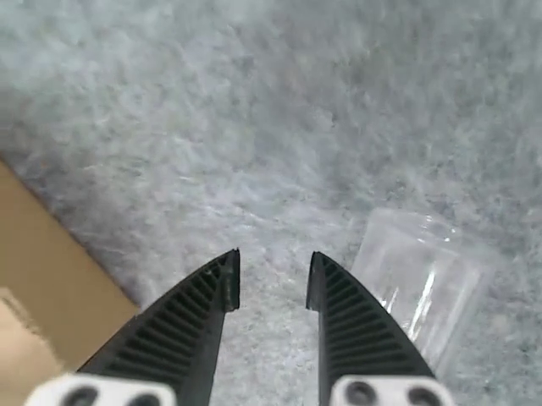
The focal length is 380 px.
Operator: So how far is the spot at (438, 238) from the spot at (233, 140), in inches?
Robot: 4.0
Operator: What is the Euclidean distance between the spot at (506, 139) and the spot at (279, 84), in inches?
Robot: 3.9
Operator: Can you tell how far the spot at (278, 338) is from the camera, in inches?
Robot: 7.0
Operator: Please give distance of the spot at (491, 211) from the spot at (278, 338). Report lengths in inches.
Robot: 4.3
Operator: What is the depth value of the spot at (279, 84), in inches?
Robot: 6.8
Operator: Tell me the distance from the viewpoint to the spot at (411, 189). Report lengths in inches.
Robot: 6.5
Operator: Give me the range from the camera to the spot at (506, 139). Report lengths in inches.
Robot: 6.2
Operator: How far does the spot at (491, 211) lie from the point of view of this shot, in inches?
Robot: 6.3
